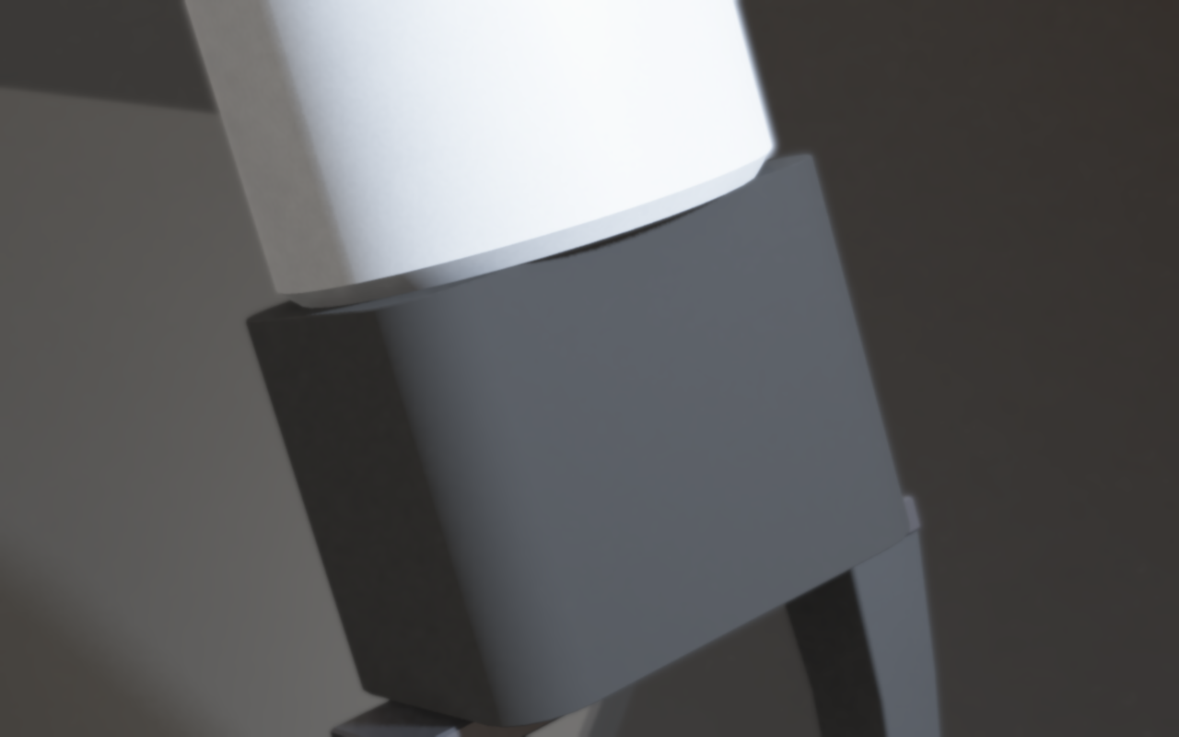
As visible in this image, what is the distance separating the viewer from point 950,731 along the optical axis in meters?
1.772

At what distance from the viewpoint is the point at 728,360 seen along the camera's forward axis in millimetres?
267

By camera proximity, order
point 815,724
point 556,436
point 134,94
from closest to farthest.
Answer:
point 556,436 < point 815,724 < point 134,94

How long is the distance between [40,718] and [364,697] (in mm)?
87

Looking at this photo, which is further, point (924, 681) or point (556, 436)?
point (924, 681)

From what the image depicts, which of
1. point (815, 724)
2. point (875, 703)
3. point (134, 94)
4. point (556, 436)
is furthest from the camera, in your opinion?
point (134, 94)

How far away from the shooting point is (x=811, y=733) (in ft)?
5.813

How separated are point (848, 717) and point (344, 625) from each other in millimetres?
86

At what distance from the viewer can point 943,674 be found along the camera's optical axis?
6.011 ft

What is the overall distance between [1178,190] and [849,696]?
7.904 ft

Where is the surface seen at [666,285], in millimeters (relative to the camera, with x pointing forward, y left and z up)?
(262, -10, 11)

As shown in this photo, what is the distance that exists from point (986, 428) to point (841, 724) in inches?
73.99

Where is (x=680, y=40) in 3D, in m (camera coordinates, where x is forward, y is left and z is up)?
(0.253, -0.012, 0.043)

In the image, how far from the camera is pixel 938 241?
2.487 meters

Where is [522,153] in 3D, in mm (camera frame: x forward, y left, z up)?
(243, 8, 27)

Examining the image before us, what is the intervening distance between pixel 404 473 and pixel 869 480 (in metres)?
0.071

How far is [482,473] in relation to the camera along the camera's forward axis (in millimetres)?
247

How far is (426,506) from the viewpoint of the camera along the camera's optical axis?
25.1 centimetres

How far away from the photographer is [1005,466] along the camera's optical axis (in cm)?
209.6

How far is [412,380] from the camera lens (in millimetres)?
246

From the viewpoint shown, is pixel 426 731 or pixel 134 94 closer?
pixel 426 731

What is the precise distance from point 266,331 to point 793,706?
5.182 feet
